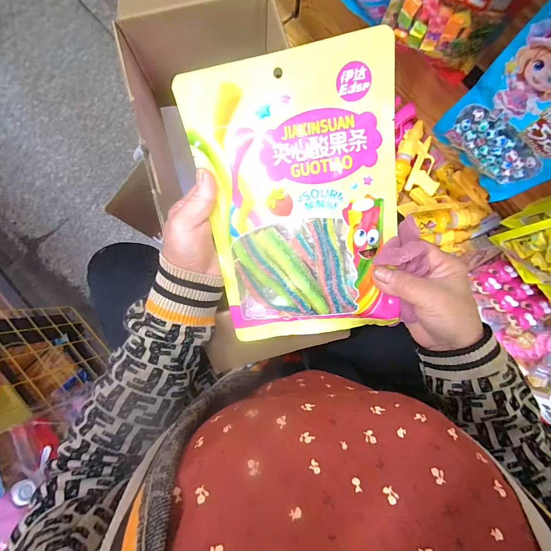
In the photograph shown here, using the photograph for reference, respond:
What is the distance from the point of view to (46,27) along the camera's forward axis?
91.4 cm

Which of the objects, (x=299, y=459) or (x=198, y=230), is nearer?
(x=299, y=459)

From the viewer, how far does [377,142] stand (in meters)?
0.252

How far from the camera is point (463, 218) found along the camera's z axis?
28.24 inches

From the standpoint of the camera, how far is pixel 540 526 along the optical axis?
0.541 feet

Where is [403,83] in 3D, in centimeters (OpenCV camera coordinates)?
(29.4, -44.2, 70.4)

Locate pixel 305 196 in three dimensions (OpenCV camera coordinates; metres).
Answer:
(0.026, -0.069, 0.266)

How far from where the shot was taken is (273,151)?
0.259 m

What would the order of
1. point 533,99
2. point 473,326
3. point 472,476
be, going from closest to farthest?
1. point 472,476
2. point 473,326
3. point 533,99

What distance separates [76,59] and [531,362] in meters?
1.449

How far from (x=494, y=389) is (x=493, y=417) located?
28mm

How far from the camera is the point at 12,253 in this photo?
860 mm

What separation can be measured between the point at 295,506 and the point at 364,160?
0.246 metres

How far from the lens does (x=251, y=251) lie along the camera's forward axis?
0.945 feet

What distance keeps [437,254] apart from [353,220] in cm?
8.5

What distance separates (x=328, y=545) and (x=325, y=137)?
0.267 meters

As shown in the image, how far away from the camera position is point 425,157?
73.8 cm

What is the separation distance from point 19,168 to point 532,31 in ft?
3.816

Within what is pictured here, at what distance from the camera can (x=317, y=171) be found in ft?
0.848

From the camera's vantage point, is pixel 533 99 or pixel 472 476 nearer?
pixel 472 476

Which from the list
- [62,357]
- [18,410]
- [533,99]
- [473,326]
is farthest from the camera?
[62,357]

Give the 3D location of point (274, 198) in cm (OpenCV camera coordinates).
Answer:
(-0.1, -6.8, 27.0)

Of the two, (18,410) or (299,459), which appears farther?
(18,410)
